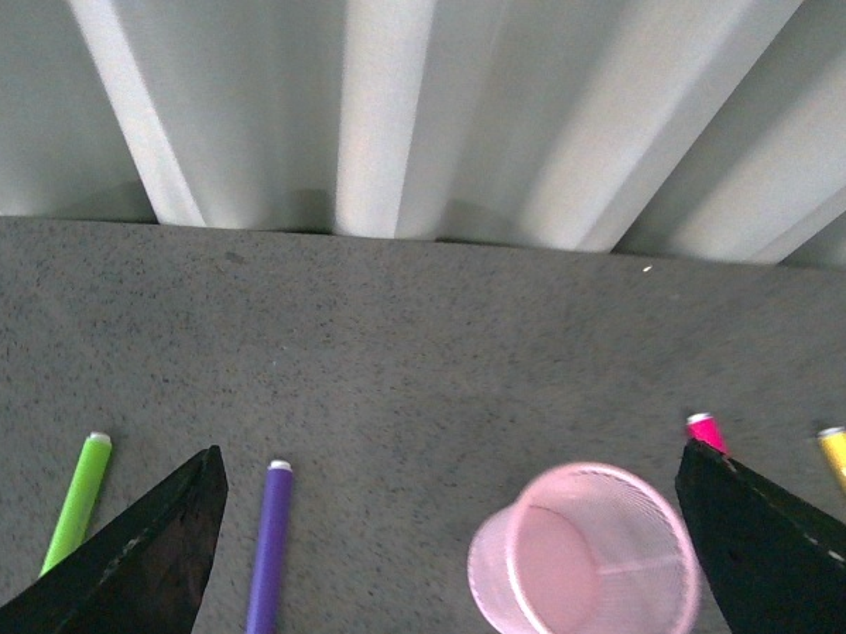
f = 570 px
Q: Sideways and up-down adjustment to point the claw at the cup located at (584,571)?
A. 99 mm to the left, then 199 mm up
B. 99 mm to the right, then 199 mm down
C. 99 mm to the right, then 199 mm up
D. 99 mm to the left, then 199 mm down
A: B.
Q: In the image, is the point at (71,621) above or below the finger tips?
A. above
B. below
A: B.
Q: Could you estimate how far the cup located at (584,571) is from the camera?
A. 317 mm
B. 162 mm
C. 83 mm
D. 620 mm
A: A.
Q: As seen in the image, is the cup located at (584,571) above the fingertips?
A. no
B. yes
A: A.
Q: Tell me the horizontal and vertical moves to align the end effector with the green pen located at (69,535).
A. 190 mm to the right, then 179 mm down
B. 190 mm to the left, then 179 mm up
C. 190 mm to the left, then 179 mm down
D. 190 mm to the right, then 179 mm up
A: C.
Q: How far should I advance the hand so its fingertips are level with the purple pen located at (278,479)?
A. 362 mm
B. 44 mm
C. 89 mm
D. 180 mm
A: D.
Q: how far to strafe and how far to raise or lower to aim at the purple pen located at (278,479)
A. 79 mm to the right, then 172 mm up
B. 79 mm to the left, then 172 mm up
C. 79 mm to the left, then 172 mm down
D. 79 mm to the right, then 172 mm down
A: C.
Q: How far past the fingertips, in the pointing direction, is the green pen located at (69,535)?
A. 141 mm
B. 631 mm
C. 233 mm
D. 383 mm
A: A.
